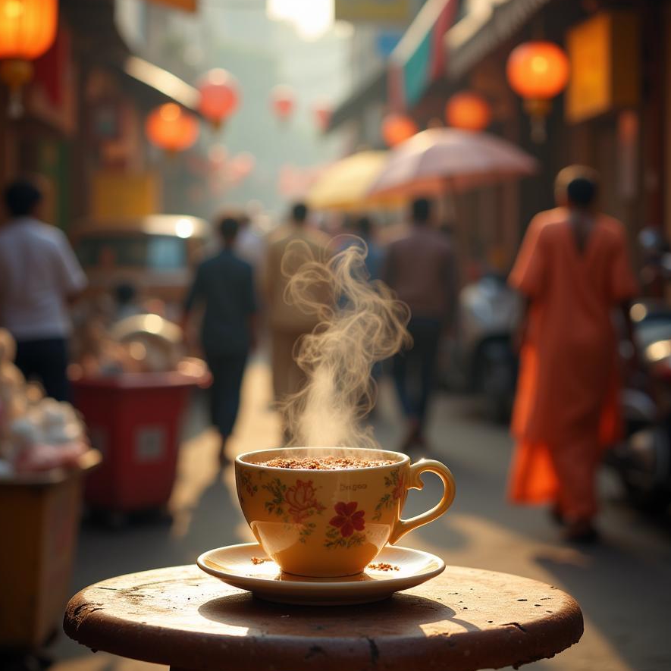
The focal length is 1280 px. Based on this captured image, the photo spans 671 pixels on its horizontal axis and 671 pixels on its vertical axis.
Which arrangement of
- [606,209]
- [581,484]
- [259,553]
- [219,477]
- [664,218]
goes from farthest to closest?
[606,209] → [664,218] → [219,477] → [581,484] → [259,553]

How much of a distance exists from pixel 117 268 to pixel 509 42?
18.4 ft

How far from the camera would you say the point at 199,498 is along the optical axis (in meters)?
8.03

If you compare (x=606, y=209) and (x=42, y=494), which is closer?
(x=42, y=494)

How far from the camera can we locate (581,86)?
40.7 ft

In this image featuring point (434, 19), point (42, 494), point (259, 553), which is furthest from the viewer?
point (434, 19)

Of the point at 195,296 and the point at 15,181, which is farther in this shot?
the point at 195,296

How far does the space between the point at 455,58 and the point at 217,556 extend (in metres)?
14.9

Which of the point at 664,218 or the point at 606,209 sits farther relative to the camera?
the point at 606,209

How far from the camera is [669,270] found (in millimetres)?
7271

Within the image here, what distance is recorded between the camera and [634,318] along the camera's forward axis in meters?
7.95

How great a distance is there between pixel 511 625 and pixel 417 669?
0.59ft

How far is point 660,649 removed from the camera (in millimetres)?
4794

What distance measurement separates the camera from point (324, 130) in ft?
132

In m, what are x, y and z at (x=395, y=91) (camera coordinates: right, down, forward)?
(1.13, -4.59, 23.91)

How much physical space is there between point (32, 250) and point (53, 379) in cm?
71

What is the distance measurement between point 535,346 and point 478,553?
1.25 metres

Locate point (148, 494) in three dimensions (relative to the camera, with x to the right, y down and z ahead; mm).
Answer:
(-1076, 918, 7369)

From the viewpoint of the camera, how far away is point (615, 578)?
19.4ft

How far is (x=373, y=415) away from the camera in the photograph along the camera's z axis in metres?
12.3

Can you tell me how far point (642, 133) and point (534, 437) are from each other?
6321 millimetres

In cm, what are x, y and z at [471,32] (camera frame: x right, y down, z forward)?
(165, -367, 1538)

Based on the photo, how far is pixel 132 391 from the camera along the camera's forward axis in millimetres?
7226
